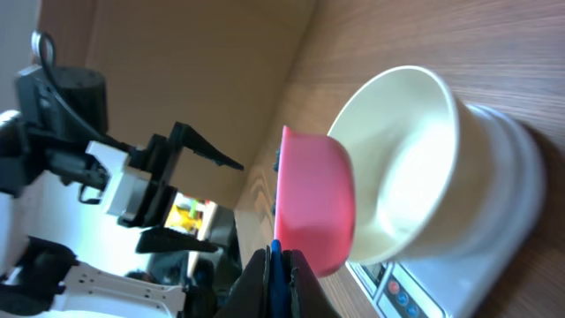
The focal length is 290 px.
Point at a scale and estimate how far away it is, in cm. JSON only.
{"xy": [436, 286], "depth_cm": 23.5}
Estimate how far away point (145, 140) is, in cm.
93.1
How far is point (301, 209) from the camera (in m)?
0.118
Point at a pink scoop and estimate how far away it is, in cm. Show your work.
Pixel: (314, 216)
Endpoints: (277, 199), (354, 205)
Span in the image = √((354 - 277)² + (205 - 199)²) = 77 px
True span ≈ 3.4 cm
Distance from the camera = focal length × true span / span in the image = 290 × 3.4 / 77 = 12.8 cm
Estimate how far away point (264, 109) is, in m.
0.985
